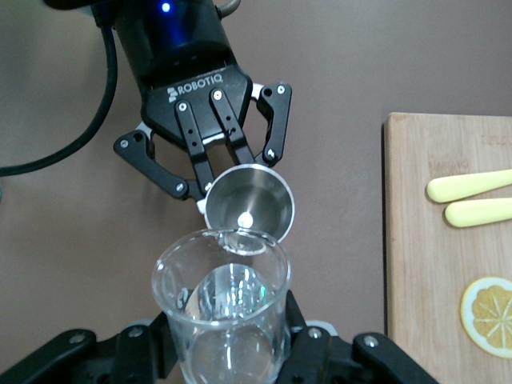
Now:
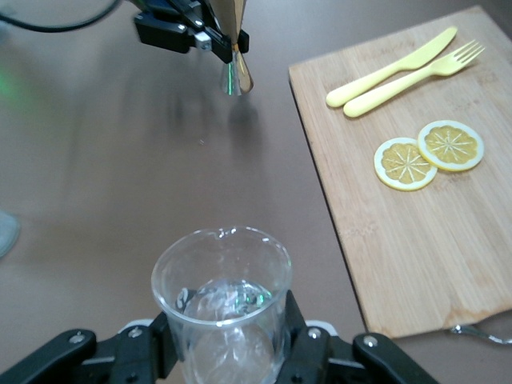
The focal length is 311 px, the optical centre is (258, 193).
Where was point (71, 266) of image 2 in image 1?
[59, 277]
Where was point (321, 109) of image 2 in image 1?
[416, 195]
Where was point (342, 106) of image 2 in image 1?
[443, 204]
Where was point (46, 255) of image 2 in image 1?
[30, 251]
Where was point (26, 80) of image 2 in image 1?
out of view
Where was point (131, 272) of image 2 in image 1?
[132, 315]
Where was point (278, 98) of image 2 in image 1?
[361, 145]
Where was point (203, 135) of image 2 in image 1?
hidden
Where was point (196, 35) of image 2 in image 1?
moved
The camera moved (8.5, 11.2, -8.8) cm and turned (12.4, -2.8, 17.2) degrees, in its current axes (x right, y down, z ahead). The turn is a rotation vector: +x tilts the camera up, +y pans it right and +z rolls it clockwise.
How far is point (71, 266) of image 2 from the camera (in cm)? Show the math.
Same point in image 1: (59, 277)
Lens distortion: small
Corrected for the turn = (59, 277) rotated by (-12.4, 2.8, -17.2) degrees = (106, 410)
Shift in y = 410 - 266 = 144 px
Pixels from centre = 410 - 193 = 217 px
Depth = (focal length × move down - pixels from centre × move ahead) / shift = (311 × 11.2 - 217 × (-8.8)) / 144 = (3483.2 - (-1909.6)) / 144 = 5392.8 / 144 = 37.5 cm
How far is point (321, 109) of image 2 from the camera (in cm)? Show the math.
Same point in image 1: (416, 195)
Lens distortion: small
Corrected for the turn = (416, 195) rotated by (-12.4, 2.8, -17.2) degrees = (440, 212)
Shift in x = 440 - 321 = 119 px
Pixels from centre = 440 - 258 = 182 px
Depth = (focal length × move right - pixels from centre × move ahead) / shift = (311 × 8.5 - 182 × (-8.8)) / 119 = (2643.5 - (-1601.6)) / 119 = 4245.1 / 119 = 35.7 cm
